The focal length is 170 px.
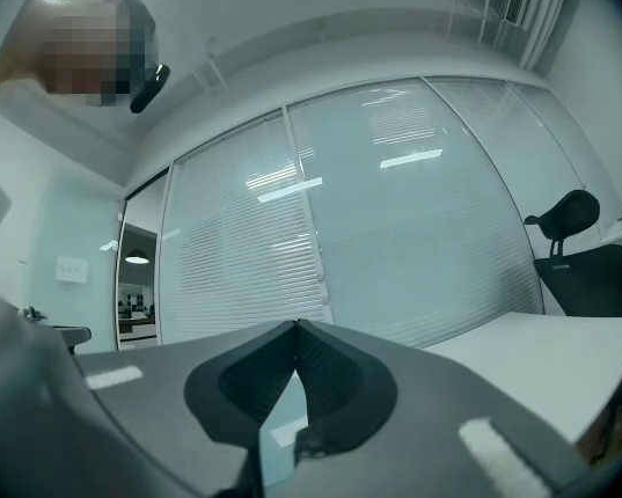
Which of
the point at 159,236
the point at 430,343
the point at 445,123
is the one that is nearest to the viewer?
the point at 430,343

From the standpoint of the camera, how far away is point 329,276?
74.4 cm

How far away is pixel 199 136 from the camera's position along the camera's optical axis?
112.2 centimetres

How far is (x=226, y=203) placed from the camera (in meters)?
0.942

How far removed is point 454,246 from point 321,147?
0.819m

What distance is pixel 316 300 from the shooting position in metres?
0.735

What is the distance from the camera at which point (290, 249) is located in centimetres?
80.5

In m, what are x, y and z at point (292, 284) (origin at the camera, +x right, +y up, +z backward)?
(-0.081, -0.158, -0.771)

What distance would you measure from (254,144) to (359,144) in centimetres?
67.3

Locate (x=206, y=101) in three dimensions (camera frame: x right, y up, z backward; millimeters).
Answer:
(-1048, 1501, -1246)

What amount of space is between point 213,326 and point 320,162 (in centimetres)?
102.7

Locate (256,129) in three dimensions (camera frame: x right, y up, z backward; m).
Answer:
(-0.373, 0.838, -1.026)

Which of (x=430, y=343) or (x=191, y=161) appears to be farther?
(x=191, y=161)

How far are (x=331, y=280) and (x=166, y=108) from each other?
2.595 meters

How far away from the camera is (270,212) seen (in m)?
0.865

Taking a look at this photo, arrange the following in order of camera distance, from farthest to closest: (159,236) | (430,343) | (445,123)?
1. (159,236)
2. (445,123)
3. (430,343)

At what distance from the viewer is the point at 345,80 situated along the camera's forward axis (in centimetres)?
93.2

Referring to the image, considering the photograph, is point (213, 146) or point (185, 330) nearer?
point (185, 330)

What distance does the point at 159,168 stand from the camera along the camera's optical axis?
3.876 feet

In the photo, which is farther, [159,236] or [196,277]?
[159,236]

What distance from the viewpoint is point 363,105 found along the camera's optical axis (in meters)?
0.876

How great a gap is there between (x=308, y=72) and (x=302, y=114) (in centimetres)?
55.4

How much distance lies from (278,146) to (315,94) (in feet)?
1.618
